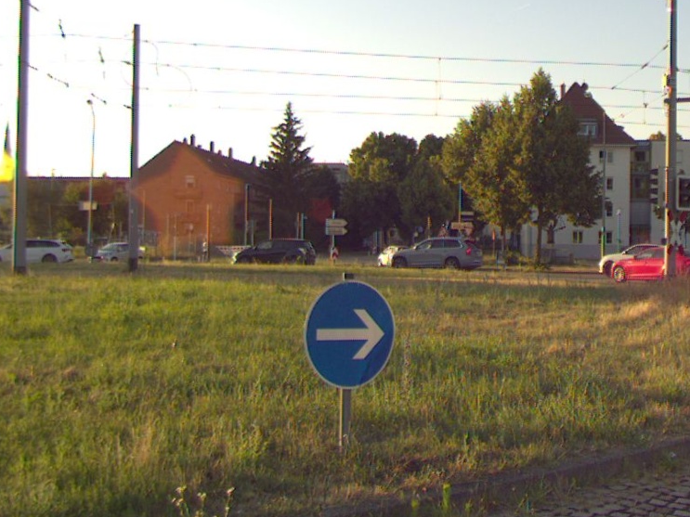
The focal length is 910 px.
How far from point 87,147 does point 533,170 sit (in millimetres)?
29826

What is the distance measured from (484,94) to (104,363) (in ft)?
213

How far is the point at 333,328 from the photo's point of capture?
5248 millimetres

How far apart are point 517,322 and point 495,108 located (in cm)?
4752

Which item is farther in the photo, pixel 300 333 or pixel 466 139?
pixel 466 139

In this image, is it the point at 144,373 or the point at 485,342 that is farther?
the point at 485,342

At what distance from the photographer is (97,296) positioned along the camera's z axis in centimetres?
1391

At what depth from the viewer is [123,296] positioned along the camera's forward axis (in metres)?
14.0

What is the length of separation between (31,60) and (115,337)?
18.9 metres

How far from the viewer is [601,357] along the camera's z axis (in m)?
8.33

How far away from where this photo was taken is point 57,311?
11.2m

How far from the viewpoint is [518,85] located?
2307 inches

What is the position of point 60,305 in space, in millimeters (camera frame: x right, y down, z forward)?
(-3505, 564, 11992)

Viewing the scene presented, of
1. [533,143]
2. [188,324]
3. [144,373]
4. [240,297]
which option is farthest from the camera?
[533,143]

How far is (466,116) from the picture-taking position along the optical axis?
6933 cm

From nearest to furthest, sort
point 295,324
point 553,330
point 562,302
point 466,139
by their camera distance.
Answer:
point 295,324 < point 553,330 < point 562,302 < point 466,139

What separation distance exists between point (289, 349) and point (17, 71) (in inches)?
893

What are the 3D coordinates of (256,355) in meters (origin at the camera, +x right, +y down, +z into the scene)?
(-0.74, 0.80, 8.07)

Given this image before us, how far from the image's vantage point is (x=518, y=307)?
14.2 m

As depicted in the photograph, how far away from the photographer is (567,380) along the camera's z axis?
7.27 metres

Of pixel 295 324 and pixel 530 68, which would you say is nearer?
pixel 295 324

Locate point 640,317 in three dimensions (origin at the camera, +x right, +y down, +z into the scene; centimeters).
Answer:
(430, 84, 1292)

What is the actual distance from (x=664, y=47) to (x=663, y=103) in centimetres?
155
